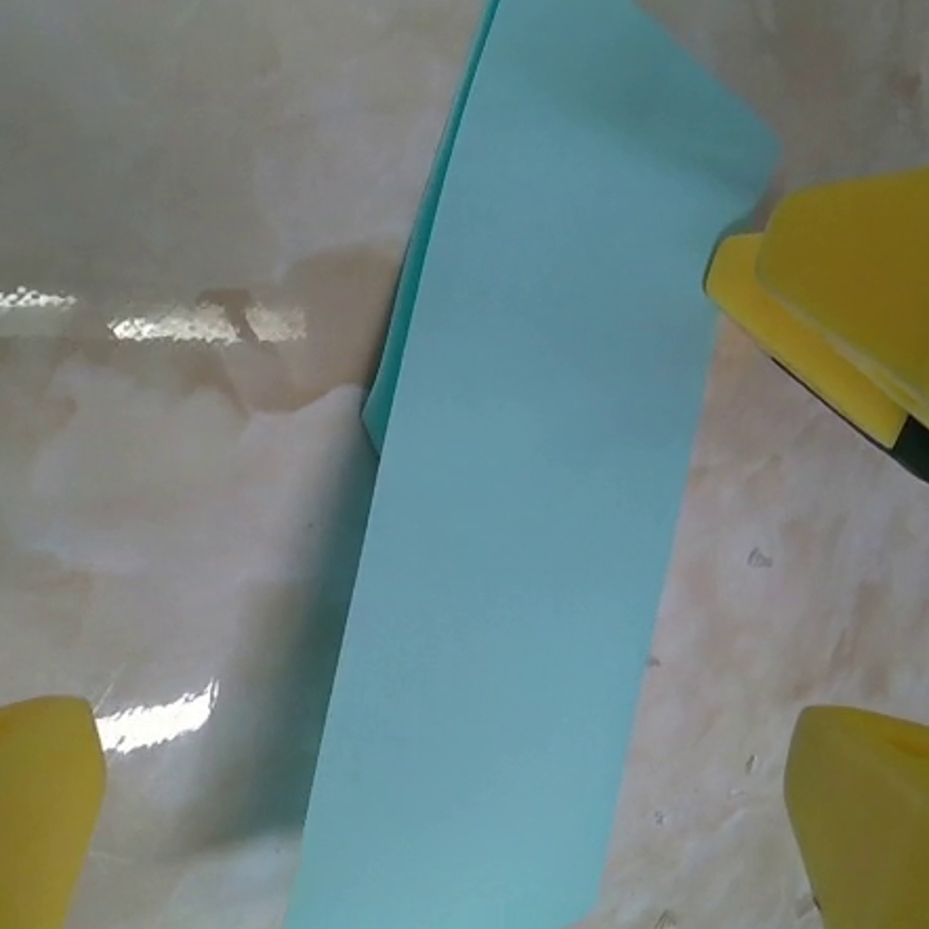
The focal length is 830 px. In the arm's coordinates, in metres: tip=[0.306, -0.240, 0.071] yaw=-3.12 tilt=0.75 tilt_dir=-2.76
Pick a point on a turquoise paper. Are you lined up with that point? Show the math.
Turquoise paper: at (604, 160)
Going straight down, the gripper lands at: (217, 594)
Offset right in the image ~ 0.090 m
Offset up in the image ~ 0.074 m
Image right, in the arm's axes = (cos(yaw), sin(yaw)) = (cos(-3.12), sin(-3.12)) = (-1.000, -0.022)
Image up, in the arm's axes = (-sin(yaw), cos(yaw)) = (0.022, -1.000)
Move = offset right * image right + offset up * image up = 0.090 * (-1.000, -0.022) + 0.074 * (0.022, -1.000) = (-0.088, -0.076) m
New position = tip + move = (0.306, -0.240) + (-0.088, -0.076) = (0.218, -0.316) m
Distance to move = sqrt((-0.088)**2 + (-0.076)**2) = 0.116 m
Lined up (within 0.02 m)? 0.116 >= 0.02, so no
